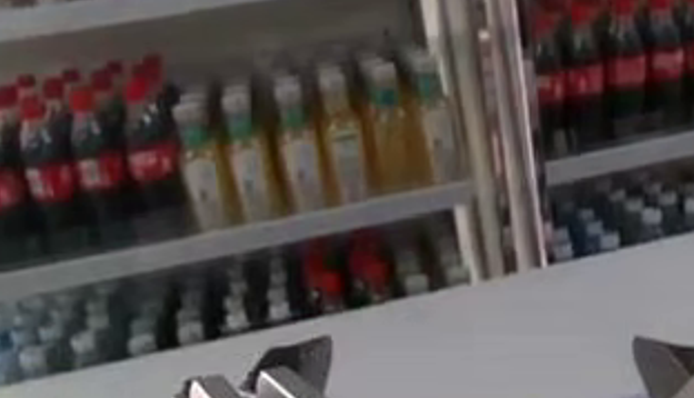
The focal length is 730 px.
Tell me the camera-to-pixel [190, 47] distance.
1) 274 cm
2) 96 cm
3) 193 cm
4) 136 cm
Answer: 4
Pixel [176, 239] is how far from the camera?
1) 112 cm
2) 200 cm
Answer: 1
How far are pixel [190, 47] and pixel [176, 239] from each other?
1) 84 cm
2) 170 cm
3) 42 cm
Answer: 3
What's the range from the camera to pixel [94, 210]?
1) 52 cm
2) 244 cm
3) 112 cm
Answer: 3
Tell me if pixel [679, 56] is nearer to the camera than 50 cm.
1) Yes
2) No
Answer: 2
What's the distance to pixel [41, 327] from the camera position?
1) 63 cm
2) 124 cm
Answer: 2
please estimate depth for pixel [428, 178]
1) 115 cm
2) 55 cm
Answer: 1
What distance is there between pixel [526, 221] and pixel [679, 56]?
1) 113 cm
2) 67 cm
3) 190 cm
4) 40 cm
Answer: 4
